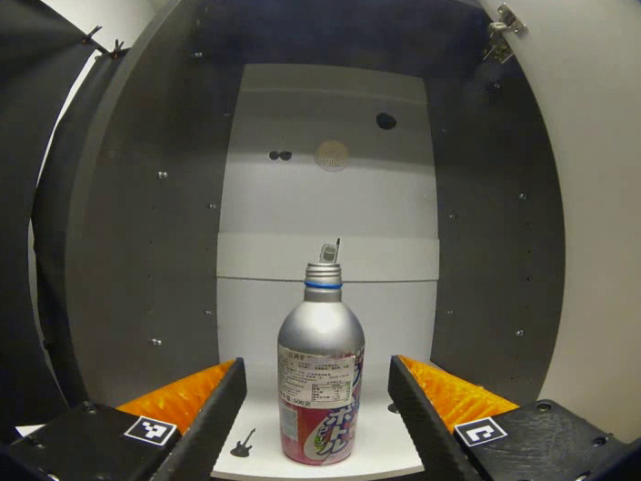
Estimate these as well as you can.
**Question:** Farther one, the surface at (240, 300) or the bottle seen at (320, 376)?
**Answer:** the surface at (240, 300)

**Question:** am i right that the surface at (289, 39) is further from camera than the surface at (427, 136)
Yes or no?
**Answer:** no

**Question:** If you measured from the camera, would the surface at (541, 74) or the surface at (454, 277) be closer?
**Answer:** Looks like the surface at (541, 74).

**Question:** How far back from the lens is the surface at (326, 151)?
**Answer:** That's 0.421 metres.

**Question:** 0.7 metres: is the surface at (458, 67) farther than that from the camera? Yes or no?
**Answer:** no

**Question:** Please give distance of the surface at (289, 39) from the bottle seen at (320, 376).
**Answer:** Roughly 0.487 metres in a straight line.

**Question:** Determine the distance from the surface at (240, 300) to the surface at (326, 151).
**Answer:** Estimated: 0.279 metres.

